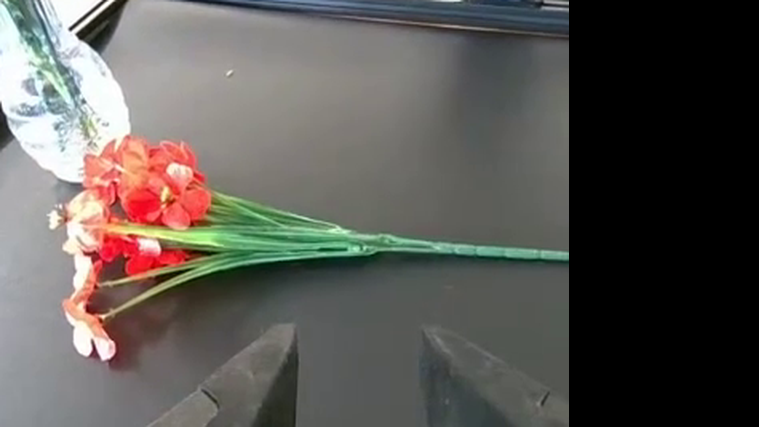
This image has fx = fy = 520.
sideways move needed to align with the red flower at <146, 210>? To be in line with the red flower at <146, 210>, the fingertips should slide 10.3 cm left.
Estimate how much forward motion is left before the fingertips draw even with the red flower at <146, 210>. For the fingertips to be even with the red flower at <146, 210>, the arm must advance 17.6 cm.
